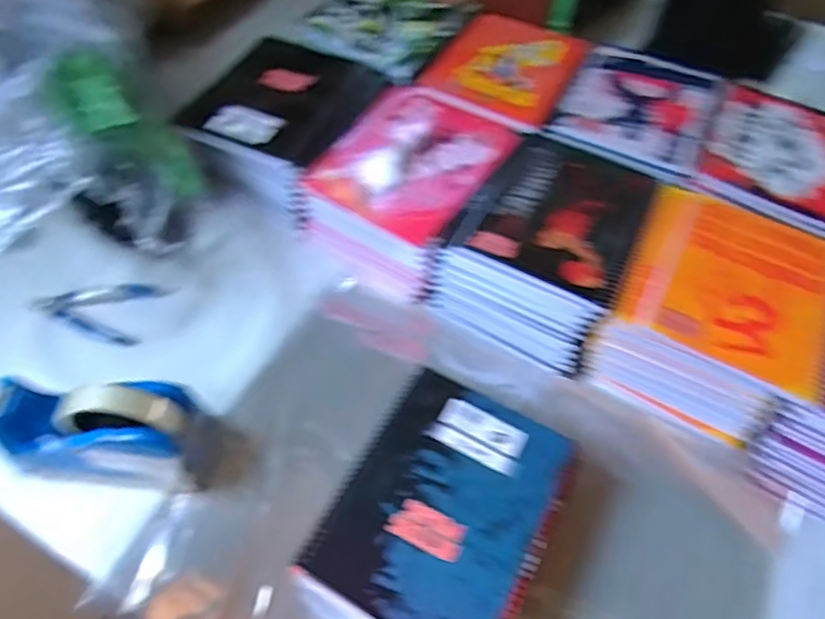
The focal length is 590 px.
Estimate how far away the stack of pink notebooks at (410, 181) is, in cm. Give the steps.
Edge pixels: (470, 110), (358, 281)
Physical size: about 22.6 cm
Size in pixels = sqrt((470 - 358)^2 + (281 - 110)^2) = 204 px
Distance = focal length * physical size / size in pixels = 590 * 22.6 / 204 = 65.4 cm
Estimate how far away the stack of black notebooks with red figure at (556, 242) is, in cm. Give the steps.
Edge pixels: (590, 153), (495, 342)
Physical size: about 22.3 cm
Size in pixels = sqrt((590 - 495)^2 + (342 - 153)^2) = 212 px
Distance = focal length * physical size / size in pixels = 590 * 22.3 / 212 = 62.1 cm
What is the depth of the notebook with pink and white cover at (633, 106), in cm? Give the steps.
Edge pixels: (566, 87), (703, 134)
Physical size: about 17.1 cm
Size in pixels = sqrt((703 - 566)^2 + (134 - 87)^2) = 145 px
Distance = focal length * physical size / size in pixels = 590 * 17.1 / 145 = 69.6 cm
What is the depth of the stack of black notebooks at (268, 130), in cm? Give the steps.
Edge pixels: (365, 65), (265, 200)
Physical size: about 20.1 cm
Size in pixels = sqrt((365 - 265)^2 + (200 - 65)^2) = 168 px
Distance = focal length * physical size / size in pixels = 590 * 20.1 / 168 = 70.6 cm
